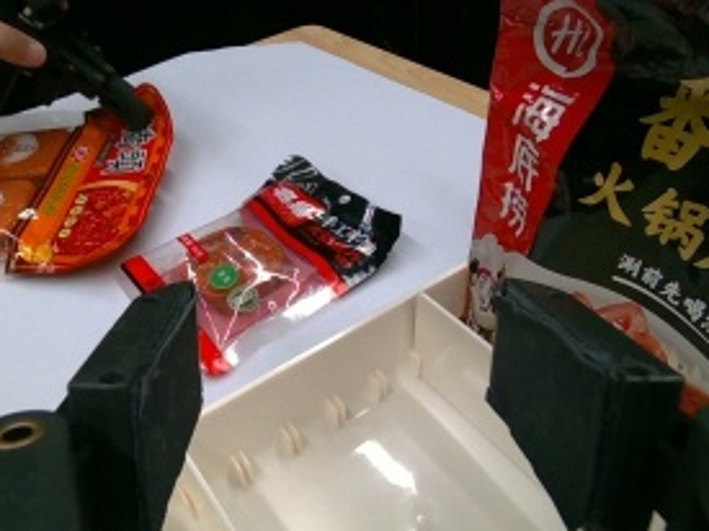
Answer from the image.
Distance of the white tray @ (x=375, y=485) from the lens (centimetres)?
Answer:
The range from the camera to the white tray @ (x=375, y=485) is 24.3 cm.
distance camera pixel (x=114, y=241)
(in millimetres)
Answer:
The camera is separated from pixel (x=114, y=241) by 351 mm.
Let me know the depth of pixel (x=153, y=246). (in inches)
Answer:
Relative to the camera, pixel (x=153, y=246) sits at a depth of 14.6 in.
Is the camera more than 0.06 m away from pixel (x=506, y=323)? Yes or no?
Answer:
Yes
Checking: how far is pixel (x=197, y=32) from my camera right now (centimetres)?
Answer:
The distance from the camera to pixel (x=197, y=32) is 132.7 cm.
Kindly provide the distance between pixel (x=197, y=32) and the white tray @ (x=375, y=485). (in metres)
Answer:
Between pixel (x=197, y=32) and the white tray @ (x=375, y=485), the distance is 1.325 m.
